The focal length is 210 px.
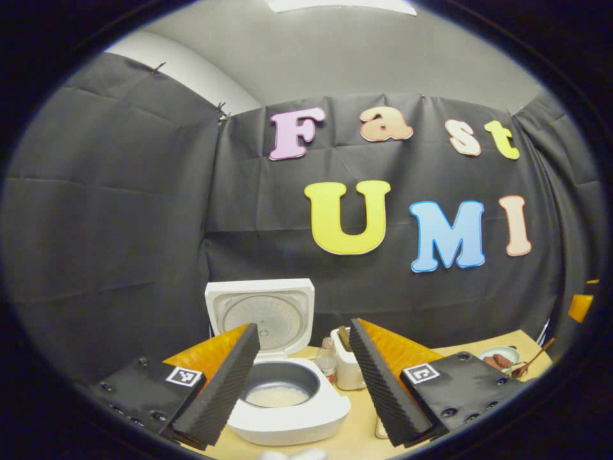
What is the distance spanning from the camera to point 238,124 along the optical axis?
1089 millimetres

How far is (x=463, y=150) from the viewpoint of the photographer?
2.356 feet

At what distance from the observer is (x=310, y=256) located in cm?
86.9

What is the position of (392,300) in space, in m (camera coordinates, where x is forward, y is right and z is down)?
(0.764, 0.367, 0.338)

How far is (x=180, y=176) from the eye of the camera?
33.76 inches

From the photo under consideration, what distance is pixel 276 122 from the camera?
3.310 ft

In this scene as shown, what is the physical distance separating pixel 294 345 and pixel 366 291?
43.4cm

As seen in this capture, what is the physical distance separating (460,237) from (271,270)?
2.863 ft

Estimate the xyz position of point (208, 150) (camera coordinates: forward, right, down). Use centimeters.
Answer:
(104.0, -58.6, -54.7)

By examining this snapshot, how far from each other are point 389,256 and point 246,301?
600 millimetres

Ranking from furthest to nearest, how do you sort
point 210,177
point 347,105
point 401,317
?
point 210,177, point 347,105, point 401,317

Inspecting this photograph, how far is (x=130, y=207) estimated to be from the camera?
596 mm

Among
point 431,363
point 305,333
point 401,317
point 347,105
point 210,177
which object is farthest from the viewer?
point 210,177

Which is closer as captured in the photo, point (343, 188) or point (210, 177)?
point (343, 188)

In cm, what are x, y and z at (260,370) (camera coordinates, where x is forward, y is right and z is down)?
(42.5, -12.4, 43.8)

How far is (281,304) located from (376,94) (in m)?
1.259

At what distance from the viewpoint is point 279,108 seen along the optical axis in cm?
103.7

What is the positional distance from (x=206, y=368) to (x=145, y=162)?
971mm

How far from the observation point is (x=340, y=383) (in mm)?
459

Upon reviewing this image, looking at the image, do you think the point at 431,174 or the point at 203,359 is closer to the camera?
the point at 203,359

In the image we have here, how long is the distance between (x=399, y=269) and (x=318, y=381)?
0.583 meters

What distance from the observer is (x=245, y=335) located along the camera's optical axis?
11.9 centimetres

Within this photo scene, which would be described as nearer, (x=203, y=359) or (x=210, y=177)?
(x=203, y=359)
